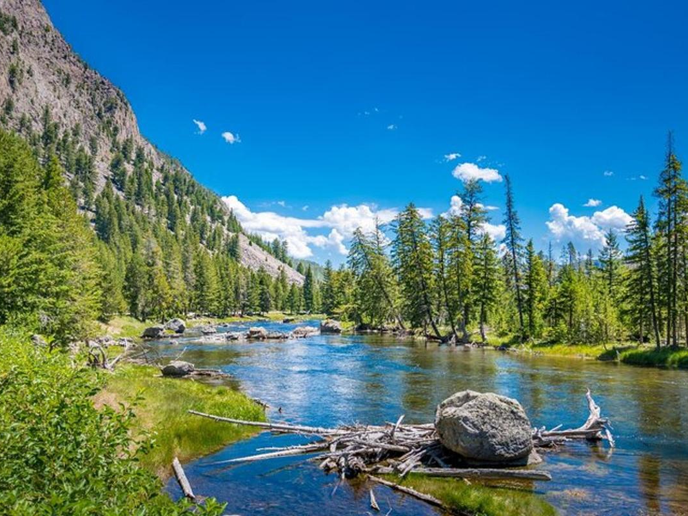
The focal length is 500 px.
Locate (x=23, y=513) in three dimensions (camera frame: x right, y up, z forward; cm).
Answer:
(-298, -238, 456)

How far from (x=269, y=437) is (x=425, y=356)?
29.9 meters

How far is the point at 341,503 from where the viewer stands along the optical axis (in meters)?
12.8

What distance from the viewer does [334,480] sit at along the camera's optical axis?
14.4m

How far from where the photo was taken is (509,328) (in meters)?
65.8

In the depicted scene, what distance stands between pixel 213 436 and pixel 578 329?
46746mm

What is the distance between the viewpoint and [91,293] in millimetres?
43497

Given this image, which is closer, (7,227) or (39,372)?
(39,372)

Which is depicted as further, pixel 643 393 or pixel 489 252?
pixel 489 252

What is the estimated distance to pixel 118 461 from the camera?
270 inches

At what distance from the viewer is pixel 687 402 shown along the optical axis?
1013 inches

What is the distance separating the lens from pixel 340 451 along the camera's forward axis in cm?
1554

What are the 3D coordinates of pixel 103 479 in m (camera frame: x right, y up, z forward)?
(-3.13, -2.88, 6.41)

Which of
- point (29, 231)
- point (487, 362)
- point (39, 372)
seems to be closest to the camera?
point (39, 372)

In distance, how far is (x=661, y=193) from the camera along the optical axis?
149 ft

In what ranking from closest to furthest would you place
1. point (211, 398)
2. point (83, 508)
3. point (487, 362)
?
point (83, 508), point (211, 398), point (487, 362)

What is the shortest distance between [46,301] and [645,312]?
52669 mm

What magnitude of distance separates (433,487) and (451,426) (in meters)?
2.33

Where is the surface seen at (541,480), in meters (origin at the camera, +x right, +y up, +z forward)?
(5.57, -6.27, 14.29)

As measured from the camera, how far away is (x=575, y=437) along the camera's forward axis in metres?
18.5

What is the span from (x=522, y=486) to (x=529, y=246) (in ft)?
183

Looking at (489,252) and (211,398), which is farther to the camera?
(489,252)

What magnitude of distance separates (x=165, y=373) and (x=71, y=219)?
835 inches
